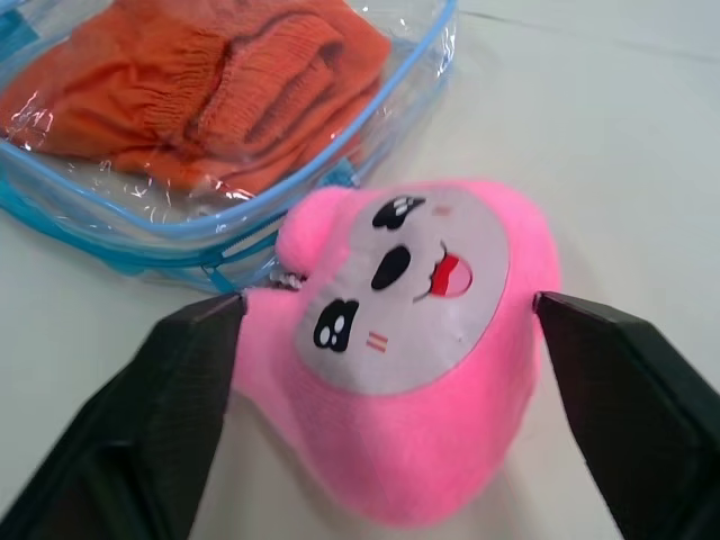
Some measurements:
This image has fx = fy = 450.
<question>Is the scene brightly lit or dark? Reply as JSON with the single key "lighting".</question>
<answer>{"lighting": "bright"}</answer>
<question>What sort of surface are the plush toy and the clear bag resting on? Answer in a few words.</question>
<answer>A plain, whitish flat surface</answer>
<question>I need the depth offset of the pink plush toy @ (416, 339) relative to the surface at (618, 516), please.</question>
<answer>Something like 2.6 centimeters.</answer>
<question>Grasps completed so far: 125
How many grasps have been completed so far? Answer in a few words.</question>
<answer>125 grasps</answer>
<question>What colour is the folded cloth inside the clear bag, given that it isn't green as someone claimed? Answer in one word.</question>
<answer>Orange</answer>
